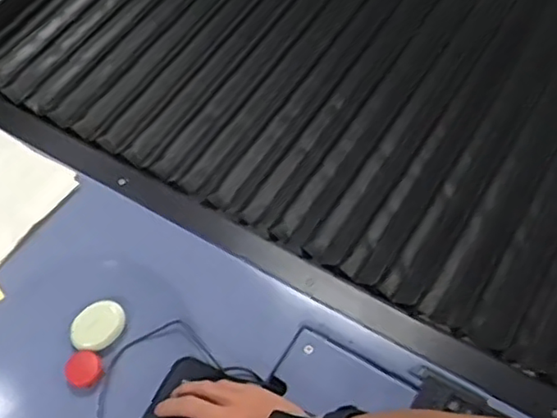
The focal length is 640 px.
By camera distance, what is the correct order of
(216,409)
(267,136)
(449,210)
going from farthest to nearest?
(267,136) → (449,210) → (216,409)

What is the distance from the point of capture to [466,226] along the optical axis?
0.75 metres

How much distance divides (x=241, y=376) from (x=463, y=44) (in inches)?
20.99

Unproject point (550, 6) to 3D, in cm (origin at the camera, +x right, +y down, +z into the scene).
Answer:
(38.1, -28.3, 88.5)

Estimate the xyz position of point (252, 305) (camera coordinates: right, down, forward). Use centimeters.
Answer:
(-2.9, 10.6, 70.2)

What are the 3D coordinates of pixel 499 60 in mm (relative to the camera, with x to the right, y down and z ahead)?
(304, -204, 866)

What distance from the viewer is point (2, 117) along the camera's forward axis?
0.87m

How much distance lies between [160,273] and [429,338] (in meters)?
0.31

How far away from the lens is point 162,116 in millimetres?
847

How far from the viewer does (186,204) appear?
776 mm

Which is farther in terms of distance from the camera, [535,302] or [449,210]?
[449,210]

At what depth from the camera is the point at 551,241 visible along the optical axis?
2.348 feet

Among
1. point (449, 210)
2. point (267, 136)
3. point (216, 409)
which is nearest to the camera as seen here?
point (216, 409)

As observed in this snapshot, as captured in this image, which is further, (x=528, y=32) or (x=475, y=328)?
(x=528, y=32)

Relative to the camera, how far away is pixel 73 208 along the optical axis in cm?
79.6

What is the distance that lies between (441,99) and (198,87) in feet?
1.06

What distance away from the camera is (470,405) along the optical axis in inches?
23.34

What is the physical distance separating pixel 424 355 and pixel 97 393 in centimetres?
35.0

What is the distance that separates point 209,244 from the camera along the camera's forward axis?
74.0 centimetres

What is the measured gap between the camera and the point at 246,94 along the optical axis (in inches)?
34.10

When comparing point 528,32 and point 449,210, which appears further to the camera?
point 528,32

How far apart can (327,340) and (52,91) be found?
0.52 m

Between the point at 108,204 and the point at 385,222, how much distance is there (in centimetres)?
33.9
